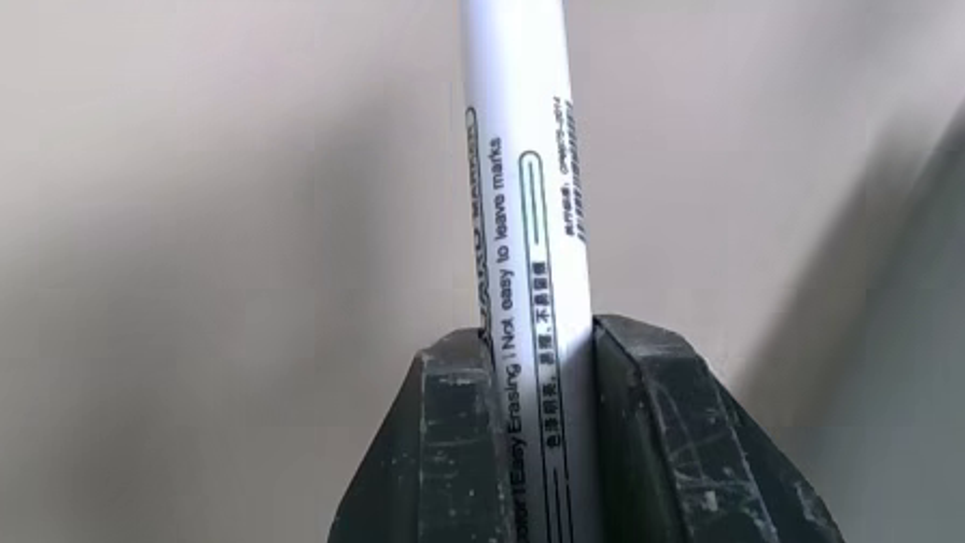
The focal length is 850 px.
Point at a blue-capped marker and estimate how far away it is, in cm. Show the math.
Position in the image: (522, 123)
Edge pixels: (488, 348), (591, 339)
Apparent size = √((591 − 488)² + (348 − 339)²) = 103 px
Actual size ≈ 1.1 cm
Depth = focal length × actual size / apparent size = 850 × 1.1 / 103 = 9.1 cm
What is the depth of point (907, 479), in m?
0.152
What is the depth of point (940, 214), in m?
0.186
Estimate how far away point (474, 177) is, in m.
0.101
